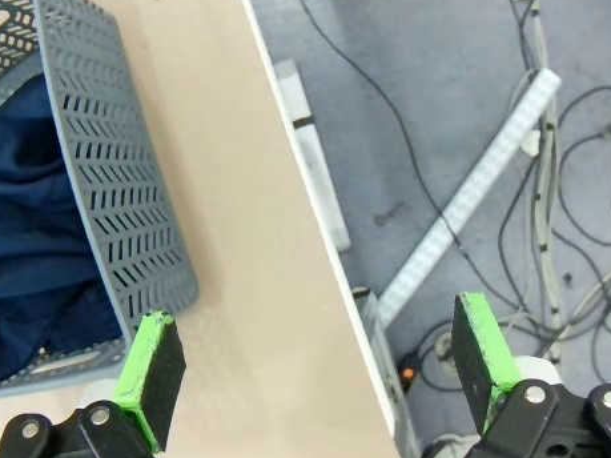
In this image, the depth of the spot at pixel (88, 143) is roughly 29.5 cm.
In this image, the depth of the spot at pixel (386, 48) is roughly 120.7 cm.
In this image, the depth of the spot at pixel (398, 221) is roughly 126.4 cm.
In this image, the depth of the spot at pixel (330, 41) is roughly 123.5 cm.
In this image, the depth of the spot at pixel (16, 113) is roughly 36.6 cm.
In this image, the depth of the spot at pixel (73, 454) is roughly 8.6 cm.
